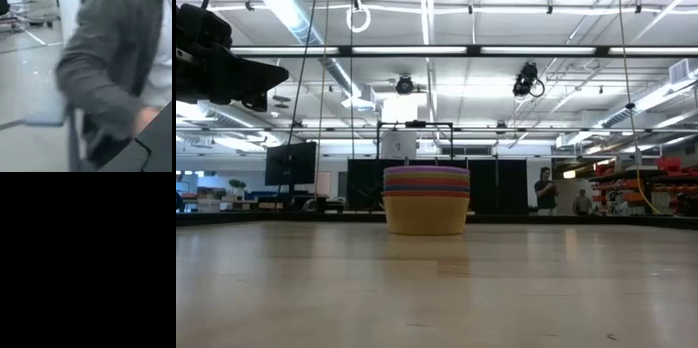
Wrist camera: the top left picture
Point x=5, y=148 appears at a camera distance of 1.96 m.
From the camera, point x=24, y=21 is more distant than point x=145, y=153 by 4.42 m.
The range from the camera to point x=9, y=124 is 2.20 m.
